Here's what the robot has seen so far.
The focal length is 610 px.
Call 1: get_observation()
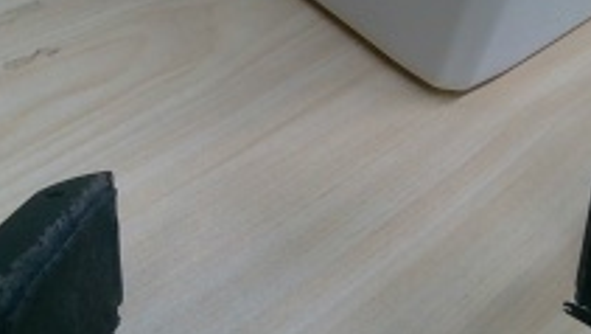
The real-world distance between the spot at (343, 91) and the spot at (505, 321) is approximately 8.9 centimeters.
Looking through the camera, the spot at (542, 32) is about 20.1 centimeters away.
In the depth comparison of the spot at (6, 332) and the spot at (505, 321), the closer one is the spot at (6, 332).
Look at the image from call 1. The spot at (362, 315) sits 15.4 centimeters from the camera.
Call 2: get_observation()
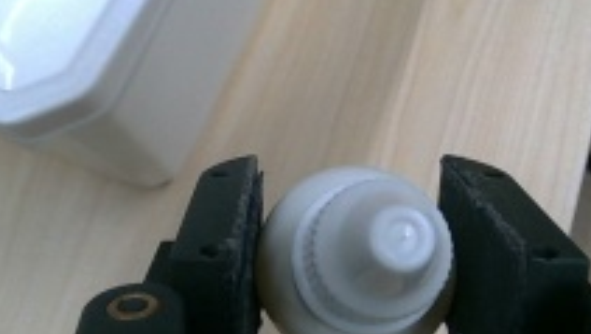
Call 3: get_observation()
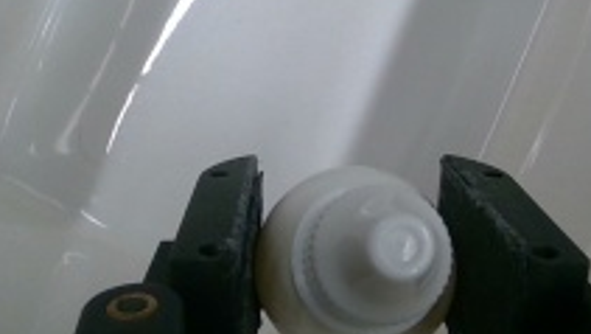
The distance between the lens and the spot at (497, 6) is 20.3 centimeters.
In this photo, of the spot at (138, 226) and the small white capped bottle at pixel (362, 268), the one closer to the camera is the small white capped bottle at pixel (362, 268).
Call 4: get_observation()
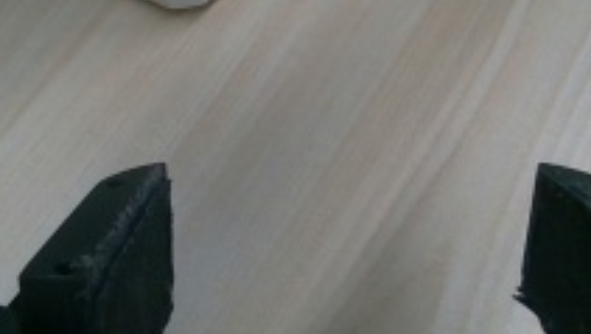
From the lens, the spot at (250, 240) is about 15.9 centimeters away.
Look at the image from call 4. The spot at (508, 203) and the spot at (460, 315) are 3.3 centimeters apart.
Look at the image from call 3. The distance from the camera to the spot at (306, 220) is 8.6 centimeters.
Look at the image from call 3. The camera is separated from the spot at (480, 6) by 20.3 centimeters.
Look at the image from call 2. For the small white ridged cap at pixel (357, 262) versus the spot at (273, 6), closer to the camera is the small white ridged cap at pixel (357, 262).
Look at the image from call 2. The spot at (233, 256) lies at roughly 7.7 centimeters from the camera.
